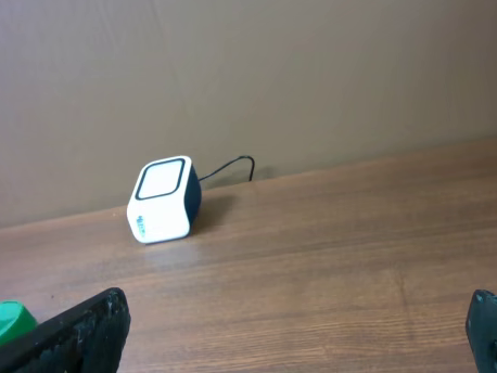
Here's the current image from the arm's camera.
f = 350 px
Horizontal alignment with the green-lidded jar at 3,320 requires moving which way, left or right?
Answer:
left
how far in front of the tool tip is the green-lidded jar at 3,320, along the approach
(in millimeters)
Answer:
roughly 143 millimeters
